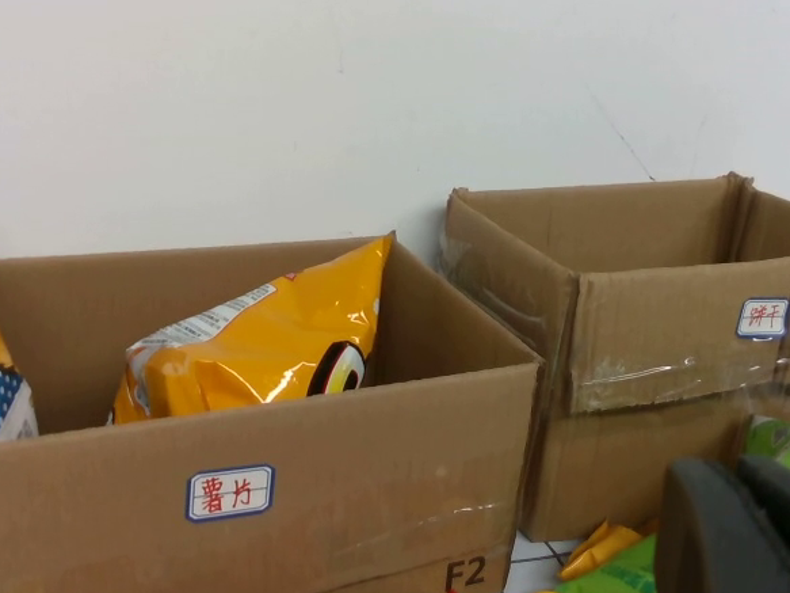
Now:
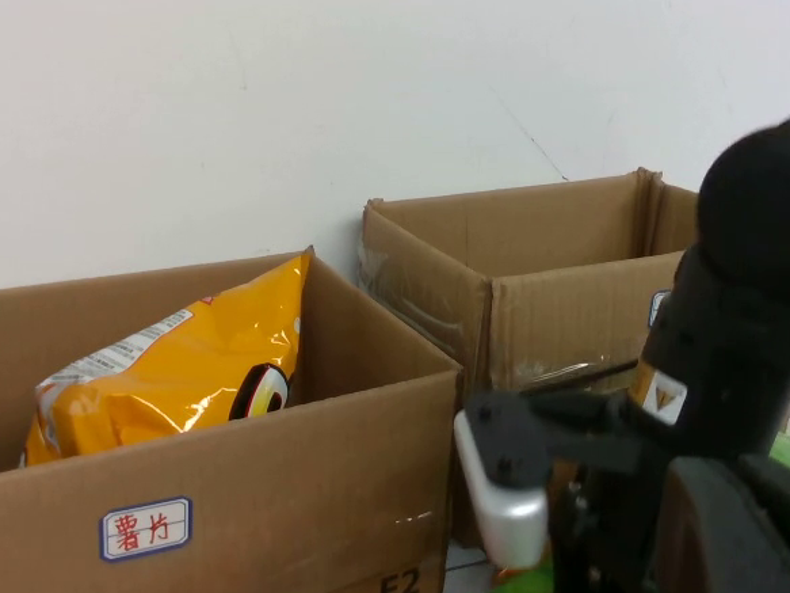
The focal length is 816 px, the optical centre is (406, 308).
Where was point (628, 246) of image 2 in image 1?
[713, 250]
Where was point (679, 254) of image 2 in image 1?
[773, 262]
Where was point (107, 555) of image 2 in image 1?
[192, 515]
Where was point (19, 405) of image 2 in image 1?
[110, 363]
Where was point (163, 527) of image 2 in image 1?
[246, 492]
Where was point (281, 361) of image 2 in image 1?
[359, 340]
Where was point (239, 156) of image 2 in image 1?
[330, 137]
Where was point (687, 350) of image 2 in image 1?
moved
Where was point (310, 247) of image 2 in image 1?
[393, 232]
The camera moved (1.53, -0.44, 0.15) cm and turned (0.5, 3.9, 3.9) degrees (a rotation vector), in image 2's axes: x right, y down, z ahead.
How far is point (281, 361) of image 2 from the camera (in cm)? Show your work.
Match in image 1: (359, 340)
Lens distortion: small
With the camera's turn undone = (359, 340) rotated by (-0.5, -3.9, -3.9) degrees = (306, 352)
Parallax in x = 306 − 281 = 25 px
Pixels from centre = 306 − 406 = -100 px
Depth = (focal length × move right − pixels from centre × move ahead) ÷ parallax = (816 × 1.53 − (-100) × 0.15) ÷ 25 = (1248.48 − (-15)) ÷ 25 = 1263.48 ÷ 25 = 50.5 cm
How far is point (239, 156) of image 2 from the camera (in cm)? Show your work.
Match in image 1: (330, 137)
Lens distortion: small
With the camera's turn undone = (330, 137) rotated by (-0.5, -3.9, -3.9) degrees = (262, 150)
Parallax in x = 262 − 239 = 23 px
Pixels from centre = 262 − 406 = -144 px
Depth = (focal length × move right − pixels from centre × move ahead) ÷ parallax = (816 × 1.53 − (-144) × 0.15) ÷ 23 = (1248.48 − (-21.6)) ÷ 23 = 1270.08 ÷ 23 = 55.2 cm
